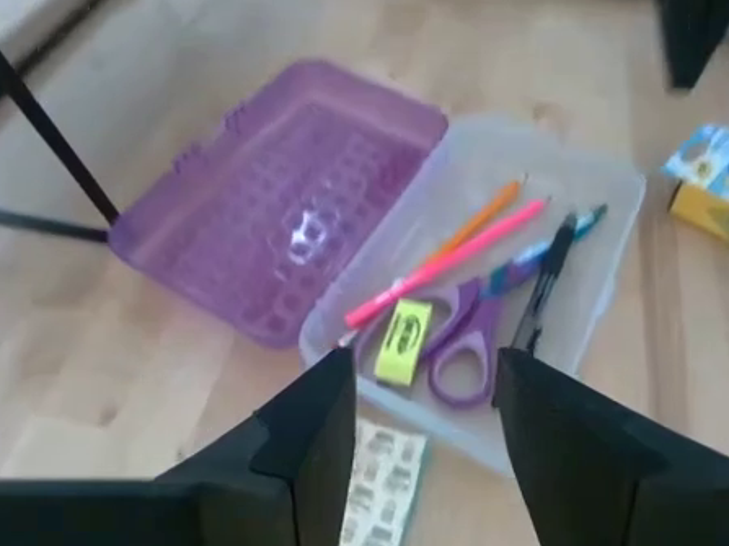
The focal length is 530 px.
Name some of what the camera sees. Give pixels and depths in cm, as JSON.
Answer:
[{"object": "orange pencil", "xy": [480, 219], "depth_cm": 34.6}]

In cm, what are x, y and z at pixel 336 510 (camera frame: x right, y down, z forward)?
(-0.4, 3.8, 8.3)

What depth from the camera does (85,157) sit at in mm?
421

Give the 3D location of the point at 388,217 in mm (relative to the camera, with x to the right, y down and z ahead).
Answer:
(16, -35, 336)

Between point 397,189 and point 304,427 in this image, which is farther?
point 397,189

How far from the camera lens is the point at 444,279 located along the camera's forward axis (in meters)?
0.32

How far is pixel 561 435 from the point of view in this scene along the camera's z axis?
0.245 ft

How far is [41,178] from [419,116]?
0.29 m

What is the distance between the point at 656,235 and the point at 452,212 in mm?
134

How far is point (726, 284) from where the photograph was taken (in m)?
0.31

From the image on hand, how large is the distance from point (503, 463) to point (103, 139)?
1.267 ft

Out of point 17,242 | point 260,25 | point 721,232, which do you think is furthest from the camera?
point 260,25

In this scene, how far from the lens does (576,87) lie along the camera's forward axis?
1.434ft

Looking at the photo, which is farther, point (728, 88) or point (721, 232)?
point (728, 88)

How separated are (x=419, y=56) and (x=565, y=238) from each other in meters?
0.24

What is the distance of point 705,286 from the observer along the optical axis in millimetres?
314

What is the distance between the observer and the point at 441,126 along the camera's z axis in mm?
400

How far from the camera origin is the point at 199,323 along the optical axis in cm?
32.3
